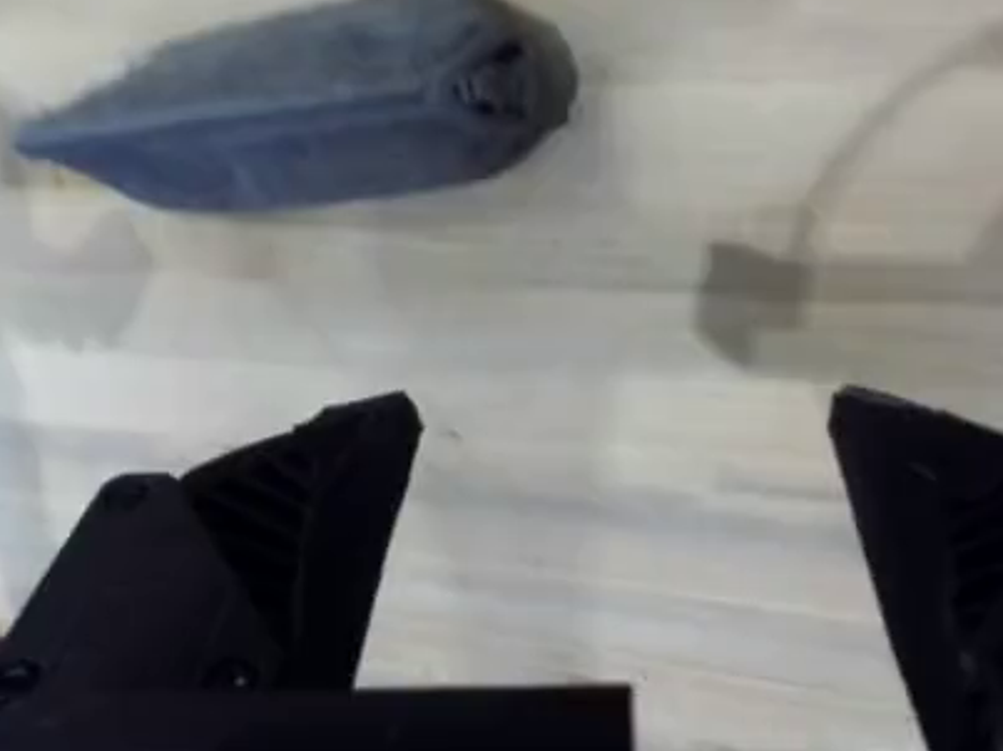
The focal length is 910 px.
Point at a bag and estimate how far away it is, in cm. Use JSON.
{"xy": [309, 93], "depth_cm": 35.1}
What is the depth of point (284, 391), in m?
0.48
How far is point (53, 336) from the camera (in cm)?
52.0
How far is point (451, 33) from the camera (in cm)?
36.4
